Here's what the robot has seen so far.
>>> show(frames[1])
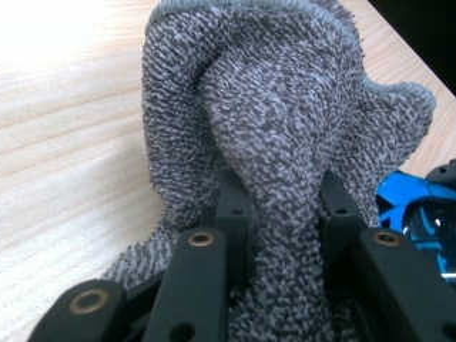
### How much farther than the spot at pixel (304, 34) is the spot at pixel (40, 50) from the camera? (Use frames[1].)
7.7 cm

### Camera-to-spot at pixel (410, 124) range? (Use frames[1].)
9.8 cm

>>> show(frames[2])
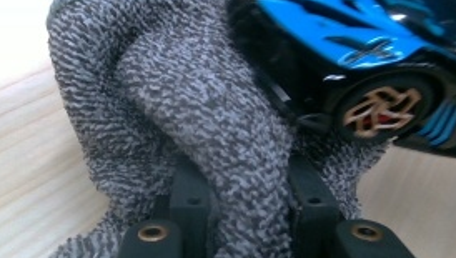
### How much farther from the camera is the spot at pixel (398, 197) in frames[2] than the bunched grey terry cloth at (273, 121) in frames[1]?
11.9 cm

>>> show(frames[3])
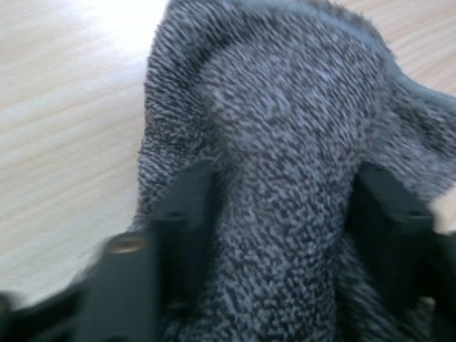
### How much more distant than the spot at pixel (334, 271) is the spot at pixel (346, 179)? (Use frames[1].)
2.3 cm

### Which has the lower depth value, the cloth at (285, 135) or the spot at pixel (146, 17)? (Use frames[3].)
The cloth at (285, 135)

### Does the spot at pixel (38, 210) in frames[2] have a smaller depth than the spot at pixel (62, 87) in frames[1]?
Yes

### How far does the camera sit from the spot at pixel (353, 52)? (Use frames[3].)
9.4 cm

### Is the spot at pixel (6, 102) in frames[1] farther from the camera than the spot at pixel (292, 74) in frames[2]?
Yes

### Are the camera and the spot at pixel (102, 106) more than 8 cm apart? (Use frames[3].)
Yes

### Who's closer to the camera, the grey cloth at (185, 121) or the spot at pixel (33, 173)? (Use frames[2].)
The grey cloth at (185, 121)

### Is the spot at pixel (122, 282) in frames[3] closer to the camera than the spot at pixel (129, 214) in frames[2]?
Yes

